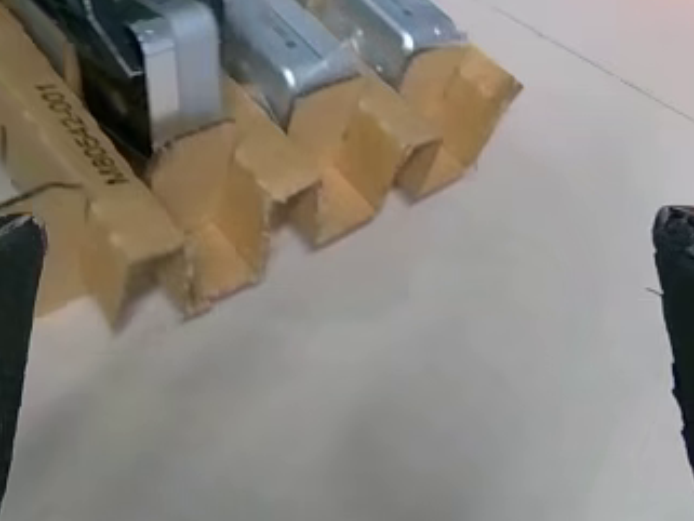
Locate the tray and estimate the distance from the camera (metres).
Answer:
(83, 195), 0.209 metres

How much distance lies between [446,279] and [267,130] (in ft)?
0.25

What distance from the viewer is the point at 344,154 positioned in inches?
10.51

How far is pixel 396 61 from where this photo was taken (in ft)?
0.87

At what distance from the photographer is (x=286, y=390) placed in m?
0.23

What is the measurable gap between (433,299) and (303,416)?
0.06 m

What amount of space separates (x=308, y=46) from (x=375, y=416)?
0.11m

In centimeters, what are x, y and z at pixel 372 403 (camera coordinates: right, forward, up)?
(0.7, 23.9, -3.8)

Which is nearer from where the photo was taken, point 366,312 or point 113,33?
point 113,33

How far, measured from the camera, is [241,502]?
213 mm

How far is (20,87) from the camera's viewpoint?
0.23m

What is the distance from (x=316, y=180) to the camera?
23.5 centimetres

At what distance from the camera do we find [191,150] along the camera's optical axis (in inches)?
8.72

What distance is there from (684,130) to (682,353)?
279mm

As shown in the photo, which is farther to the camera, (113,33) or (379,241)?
(379,241)

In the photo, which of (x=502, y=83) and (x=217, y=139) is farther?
(x=502, y=83)

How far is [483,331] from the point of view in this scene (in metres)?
0.26

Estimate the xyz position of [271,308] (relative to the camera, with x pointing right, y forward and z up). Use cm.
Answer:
(-2.2, 25.0, -1.3)
